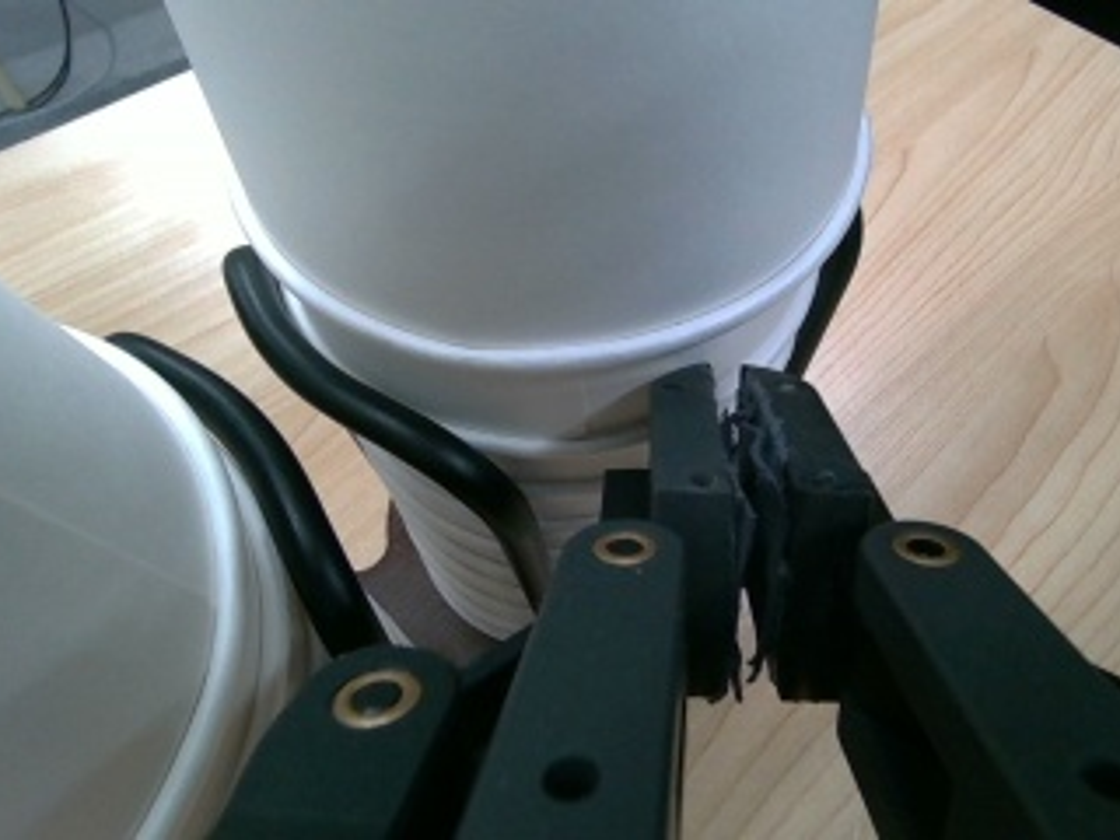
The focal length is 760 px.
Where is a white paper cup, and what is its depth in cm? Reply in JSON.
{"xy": [544, 169], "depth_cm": 7.6}
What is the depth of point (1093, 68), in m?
0.375
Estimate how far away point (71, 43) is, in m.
1.400
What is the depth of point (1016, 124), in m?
0.349
